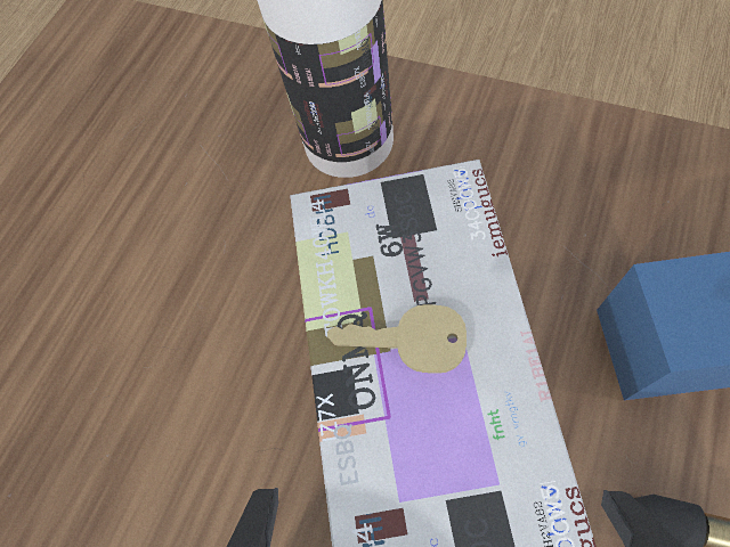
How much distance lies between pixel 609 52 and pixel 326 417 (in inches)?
58.54

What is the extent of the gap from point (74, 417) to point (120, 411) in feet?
0.08

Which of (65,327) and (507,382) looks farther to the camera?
(65,327)

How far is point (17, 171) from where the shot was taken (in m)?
0.34

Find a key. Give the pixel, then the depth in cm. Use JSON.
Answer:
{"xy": [414, 339], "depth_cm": 21.5}

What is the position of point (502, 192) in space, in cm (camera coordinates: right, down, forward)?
(7.6, -4.5, 30.4)

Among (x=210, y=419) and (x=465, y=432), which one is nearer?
(x=465, y=432)

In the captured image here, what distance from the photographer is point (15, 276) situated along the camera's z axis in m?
0.31

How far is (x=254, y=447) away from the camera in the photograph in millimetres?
261

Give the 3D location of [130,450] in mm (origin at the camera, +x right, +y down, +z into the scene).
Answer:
(-113, 86, 266)

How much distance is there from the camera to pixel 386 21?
152.5 cm

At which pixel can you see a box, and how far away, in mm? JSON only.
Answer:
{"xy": [410, 424], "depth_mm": 205}

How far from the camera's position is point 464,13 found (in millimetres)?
1509

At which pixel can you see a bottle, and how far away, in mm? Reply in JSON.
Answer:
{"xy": [334, 79], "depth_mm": 248}

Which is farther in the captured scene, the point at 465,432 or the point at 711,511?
the point at 711,511

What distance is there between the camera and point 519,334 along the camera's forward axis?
215mm

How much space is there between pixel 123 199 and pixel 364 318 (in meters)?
0.19

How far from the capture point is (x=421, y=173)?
0.820 feet

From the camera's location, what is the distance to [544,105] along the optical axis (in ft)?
1.07

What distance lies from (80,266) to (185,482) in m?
0.14

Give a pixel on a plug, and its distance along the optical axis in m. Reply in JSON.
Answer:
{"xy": [688, 522], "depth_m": 0.215}
